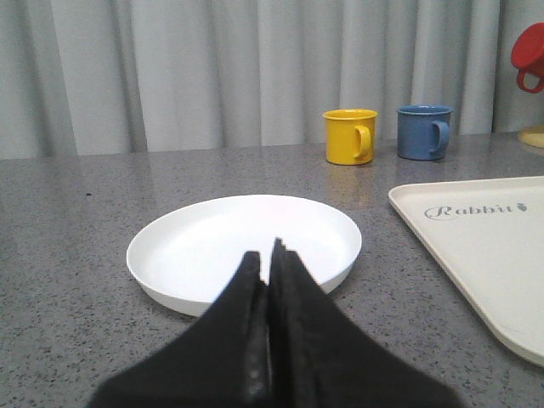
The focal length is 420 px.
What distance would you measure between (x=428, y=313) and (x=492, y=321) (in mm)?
40

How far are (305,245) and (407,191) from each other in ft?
0.516

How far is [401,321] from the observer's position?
0.863 ft

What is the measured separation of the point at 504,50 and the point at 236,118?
0.483 m

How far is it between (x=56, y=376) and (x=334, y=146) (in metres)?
0.461

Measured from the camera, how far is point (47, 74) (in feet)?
2.385

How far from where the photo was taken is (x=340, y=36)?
729 mm

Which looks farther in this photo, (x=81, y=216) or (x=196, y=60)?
(x=196, y=60)

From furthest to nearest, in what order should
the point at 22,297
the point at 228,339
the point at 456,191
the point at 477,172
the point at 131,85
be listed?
the point at 131,85, the point at 477,172, the point at 456,191, the point at 22,297, the point at 228,339

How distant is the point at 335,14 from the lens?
2.348 feet

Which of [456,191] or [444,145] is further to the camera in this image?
[444,145]

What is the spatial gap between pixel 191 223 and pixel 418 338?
9.24 inches

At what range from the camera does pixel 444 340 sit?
24.5 cm

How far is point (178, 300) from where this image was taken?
268 mm

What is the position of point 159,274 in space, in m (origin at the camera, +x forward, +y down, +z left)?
(0.331, 0.070, 0.090)

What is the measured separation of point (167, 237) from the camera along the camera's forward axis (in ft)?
1.253

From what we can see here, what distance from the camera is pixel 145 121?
28.99 inches

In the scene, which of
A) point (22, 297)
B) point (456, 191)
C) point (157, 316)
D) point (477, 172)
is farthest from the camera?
point (477, 172)

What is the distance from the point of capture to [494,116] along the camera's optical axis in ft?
2.511

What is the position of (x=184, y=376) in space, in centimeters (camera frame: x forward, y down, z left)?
(6.0, 2.7, 1.3)

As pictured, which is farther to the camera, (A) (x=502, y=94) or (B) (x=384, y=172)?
(A) (x=502, y=94)

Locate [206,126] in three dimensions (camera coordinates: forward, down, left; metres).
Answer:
(0.747, -0.106, 0.118)

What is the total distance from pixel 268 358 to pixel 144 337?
201mm
